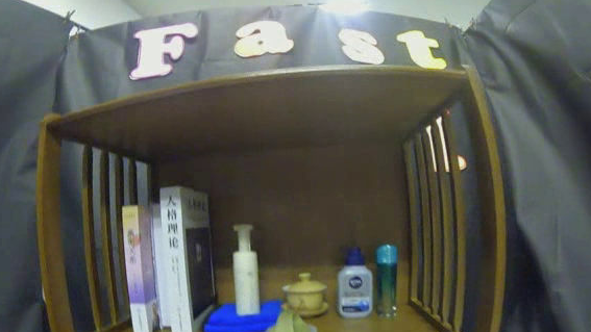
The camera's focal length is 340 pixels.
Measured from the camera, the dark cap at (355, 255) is 568 mm away.
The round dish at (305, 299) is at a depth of 547 mm.
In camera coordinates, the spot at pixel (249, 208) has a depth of 688 mm.
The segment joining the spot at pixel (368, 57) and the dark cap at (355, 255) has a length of 1169 mm.
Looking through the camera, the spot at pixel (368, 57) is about 1441 mm away.
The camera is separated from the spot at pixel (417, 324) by 474 mm.
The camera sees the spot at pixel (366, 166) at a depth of 696 mm.
